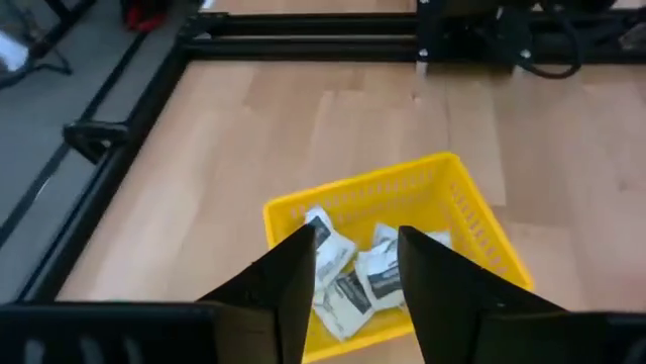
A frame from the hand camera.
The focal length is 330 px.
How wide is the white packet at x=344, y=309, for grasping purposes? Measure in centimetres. 4.0 centimeters
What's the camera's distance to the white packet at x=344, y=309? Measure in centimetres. 24.6 centimeters
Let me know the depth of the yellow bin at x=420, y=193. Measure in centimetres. 27.3 centimeters
